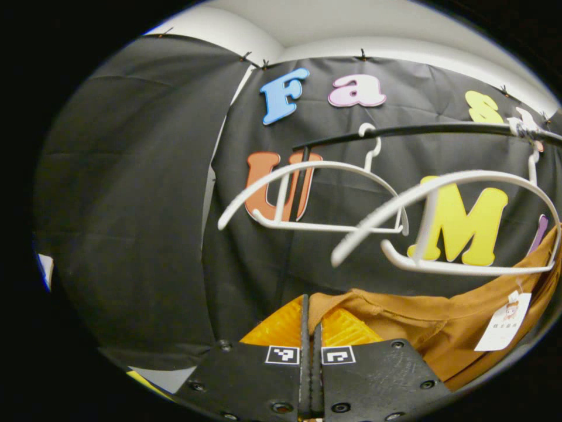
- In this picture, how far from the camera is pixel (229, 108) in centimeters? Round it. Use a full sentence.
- In this image, the depth of pixel (229, 108) is roughly 70 cm.
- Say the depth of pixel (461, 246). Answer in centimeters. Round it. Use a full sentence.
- In camera coordinates, pixel (461, 246) has a depth of 33 cm.
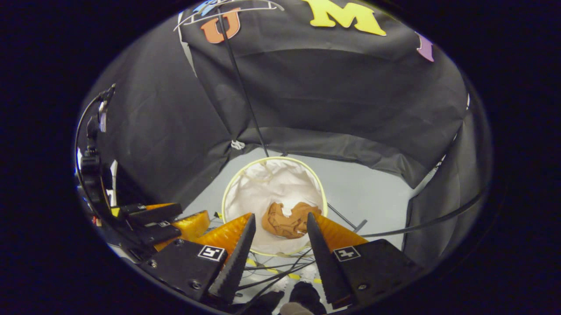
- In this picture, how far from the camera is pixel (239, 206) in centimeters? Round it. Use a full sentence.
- In this image, the depth of pixel (239, 206) is roughly 53 cm.
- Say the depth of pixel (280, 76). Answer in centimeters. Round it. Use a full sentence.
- In camera coordinates, pixel (280, 76) has a depth of 59 cm.
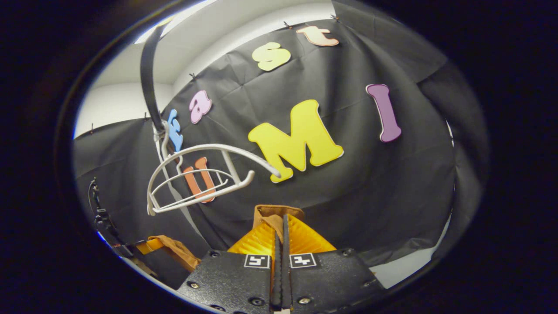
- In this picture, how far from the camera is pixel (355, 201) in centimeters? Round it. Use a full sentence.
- In this image, the depth of pixel (355, 201) is roughly 51 cm.
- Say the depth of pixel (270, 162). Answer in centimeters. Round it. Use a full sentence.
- In camera coordinates, pixel (270, 162) has a depth of 60 cm.
